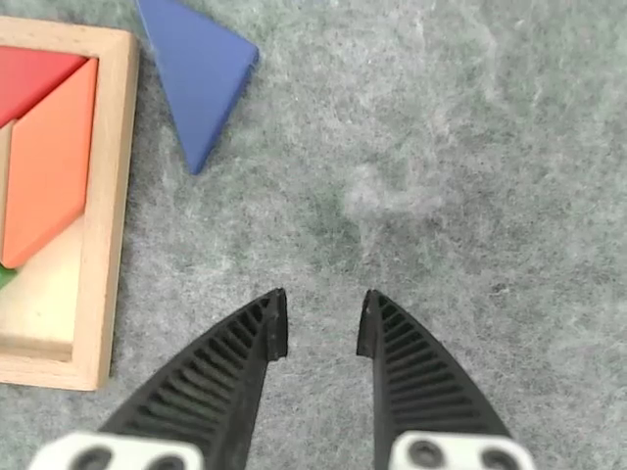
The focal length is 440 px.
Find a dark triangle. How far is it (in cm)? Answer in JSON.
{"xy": [196, 68], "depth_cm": 14.9}
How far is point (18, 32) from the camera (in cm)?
14.7
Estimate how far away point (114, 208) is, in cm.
15.0
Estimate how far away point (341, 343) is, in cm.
16.0
